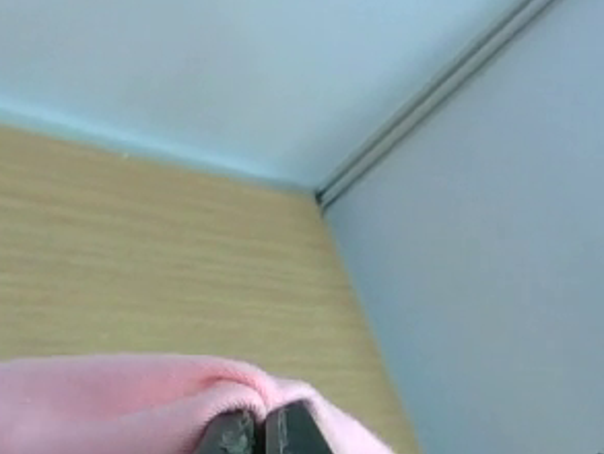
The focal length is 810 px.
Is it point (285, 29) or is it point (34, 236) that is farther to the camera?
point (285, 29)

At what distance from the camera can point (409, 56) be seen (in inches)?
43.02

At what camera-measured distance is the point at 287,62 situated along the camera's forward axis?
3.341 ft

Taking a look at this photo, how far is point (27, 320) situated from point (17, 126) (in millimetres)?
255

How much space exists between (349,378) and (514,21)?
510mm

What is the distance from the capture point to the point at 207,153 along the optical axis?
3.581 ft

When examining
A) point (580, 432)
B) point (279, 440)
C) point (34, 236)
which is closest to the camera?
point (279, 440)

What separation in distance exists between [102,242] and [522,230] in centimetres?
52.3

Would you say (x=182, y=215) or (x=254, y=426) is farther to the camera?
(x=182, y=215)

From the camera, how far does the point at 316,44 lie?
1.011 metres

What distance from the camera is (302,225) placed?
3.809 ft

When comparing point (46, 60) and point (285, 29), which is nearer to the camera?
point (46, 60)

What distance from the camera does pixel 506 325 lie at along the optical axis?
3.383 feet

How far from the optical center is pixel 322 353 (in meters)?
1.008

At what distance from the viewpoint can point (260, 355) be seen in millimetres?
931

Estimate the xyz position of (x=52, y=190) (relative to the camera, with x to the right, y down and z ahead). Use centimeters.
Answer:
(-26.9, -3.8, 87.3)

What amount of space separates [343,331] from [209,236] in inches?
8.71

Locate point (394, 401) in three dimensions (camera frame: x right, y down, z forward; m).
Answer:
(0.122, 0.229, 1.051)

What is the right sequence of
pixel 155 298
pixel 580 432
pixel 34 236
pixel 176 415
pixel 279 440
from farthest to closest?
pixel 580 432 → pixel 155 298 → pixel 34 236 → pixel 176 415 → pixel 279 440

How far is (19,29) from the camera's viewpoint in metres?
0.837

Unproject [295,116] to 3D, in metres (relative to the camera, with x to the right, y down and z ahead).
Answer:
(-0.009, -0.146, 1.107)

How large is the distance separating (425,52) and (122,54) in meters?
0.410

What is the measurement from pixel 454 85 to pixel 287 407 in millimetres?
1052
